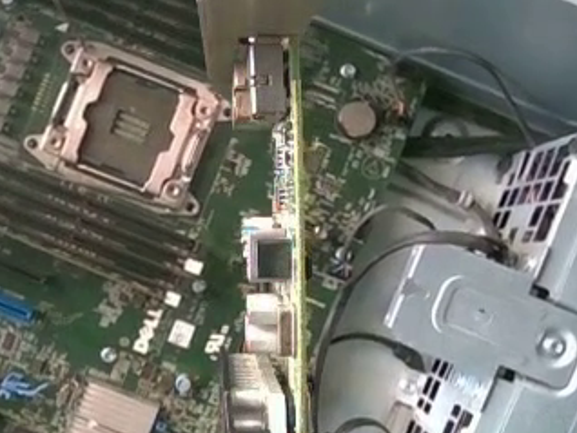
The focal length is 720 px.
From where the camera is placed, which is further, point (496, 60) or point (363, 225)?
point (363, 225)

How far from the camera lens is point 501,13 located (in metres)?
0.300

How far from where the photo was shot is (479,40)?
1.129 feet

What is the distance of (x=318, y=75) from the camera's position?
40.2 centimetres

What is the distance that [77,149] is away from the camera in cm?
38.2

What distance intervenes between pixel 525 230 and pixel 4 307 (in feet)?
0.897

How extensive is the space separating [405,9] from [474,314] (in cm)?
14.3

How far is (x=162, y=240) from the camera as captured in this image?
1.265ft

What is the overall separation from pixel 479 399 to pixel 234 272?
143 mm

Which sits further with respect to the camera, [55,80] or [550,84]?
[55,80]

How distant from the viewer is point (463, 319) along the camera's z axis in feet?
1.050

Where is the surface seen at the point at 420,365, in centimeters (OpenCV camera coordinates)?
(7.4, 8.5, 40.8)

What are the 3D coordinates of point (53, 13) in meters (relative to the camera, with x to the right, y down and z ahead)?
(-0.129, -0.111, 0.388)

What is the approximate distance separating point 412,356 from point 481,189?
105 millimetres

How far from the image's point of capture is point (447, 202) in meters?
0.421

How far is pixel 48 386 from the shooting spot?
1.241 ft

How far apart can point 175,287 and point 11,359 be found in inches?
3.91

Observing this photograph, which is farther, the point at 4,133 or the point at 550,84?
the point at 4,133

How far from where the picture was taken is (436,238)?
0.329m

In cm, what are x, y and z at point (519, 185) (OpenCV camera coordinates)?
(12.3, -1.6, 39.6)
